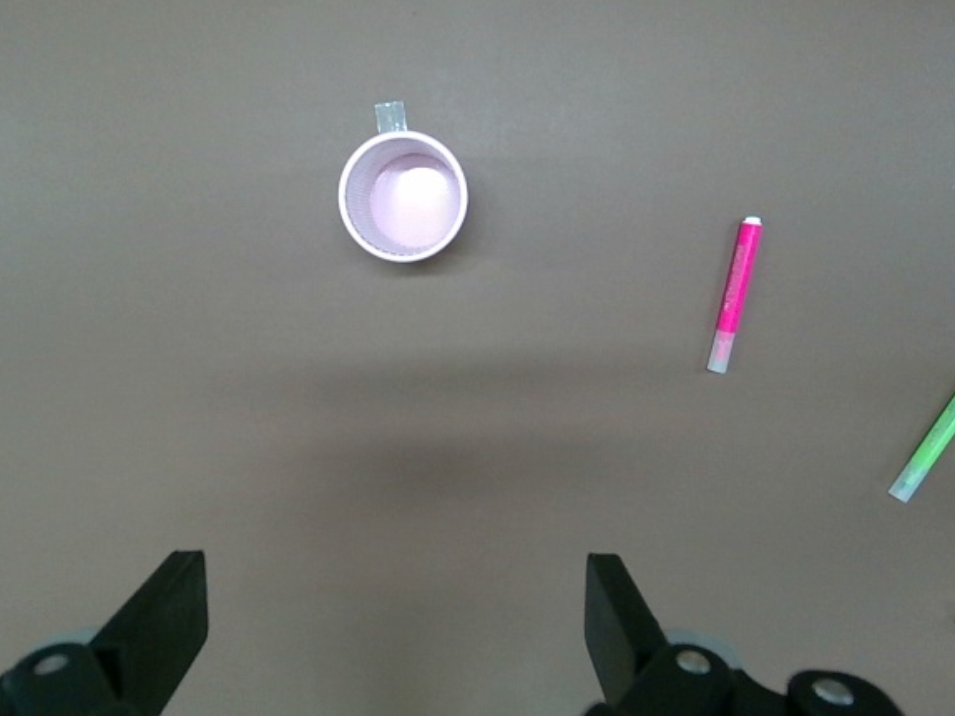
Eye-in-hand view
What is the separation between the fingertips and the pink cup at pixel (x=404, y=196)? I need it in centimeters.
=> 40.5 cm
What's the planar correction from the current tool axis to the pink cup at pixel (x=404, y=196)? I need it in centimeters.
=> left 1.9 cm; up 13.5 cm
